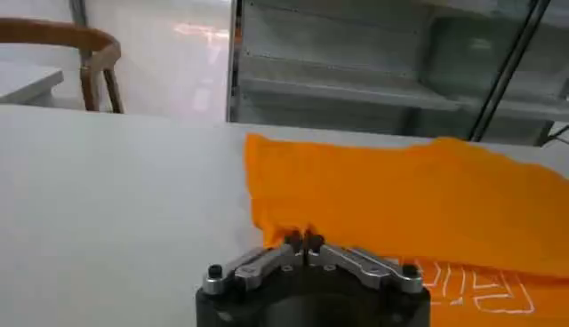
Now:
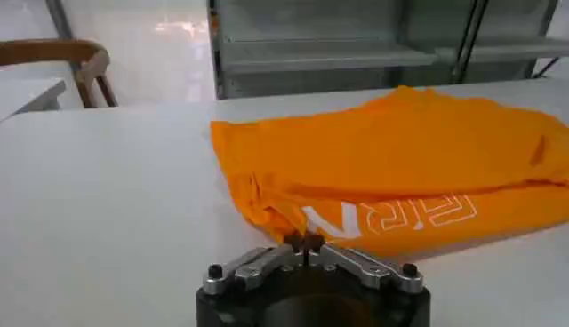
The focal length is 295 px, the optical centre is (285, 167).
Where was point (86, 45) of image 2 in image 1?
[100, 36]
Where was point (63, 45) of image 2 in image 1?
[76, 32]
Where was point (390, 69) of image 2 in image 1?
[410, 110]
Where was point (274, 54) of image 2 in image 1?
[293, 75]
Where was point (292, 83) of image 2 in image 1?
[306, 107]
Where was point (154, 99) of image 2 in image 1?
[161, 100]
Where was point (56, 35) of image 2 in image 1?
[71, 21]
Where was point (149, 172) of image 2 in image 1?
[133, 213]
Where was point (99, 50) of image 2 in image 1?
[112, 42]
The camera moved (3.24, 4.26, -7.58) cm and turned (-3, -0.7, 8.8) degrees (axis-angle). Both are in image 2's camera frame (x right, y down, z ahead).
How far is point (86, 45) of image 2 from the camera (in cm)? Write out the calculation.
In image 1: (100, 36)
Lens distortion: small
With the camera's turn undone = (100, 36) rotated by (3, 0.7, -8.8) degrees = (82, 49)
Parallax in x = 82 - 86 = -4 px, too small to triangulate
Depth: about 124.6 cm
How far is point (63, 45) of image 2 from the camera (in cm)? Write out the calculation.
In image 1: (76, 32)
Lens distortion: small
With the camera's turn undone = (76, 32) rotated by (3, 0.7, -8.8) degrees = (57, 48)
Parallax in x = 57 - 63 = -6 px, too small to triangulate
Depth: about 124.8 cm
